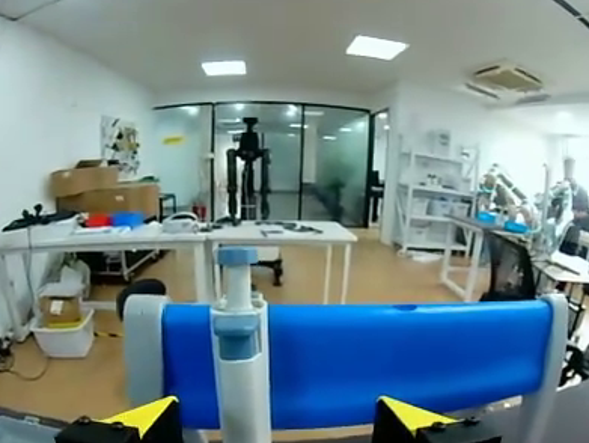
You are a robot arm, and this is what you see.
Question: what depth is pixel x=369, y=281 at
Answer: ~3.18 metres

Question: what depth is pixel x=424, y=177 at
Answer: ~4.36 metres

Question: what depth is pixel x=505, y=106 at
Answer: ~4.02 metres

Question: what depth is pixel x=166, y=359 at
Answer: ~0.14 metres

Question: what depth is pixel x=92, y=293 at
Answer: ~2.51 metres

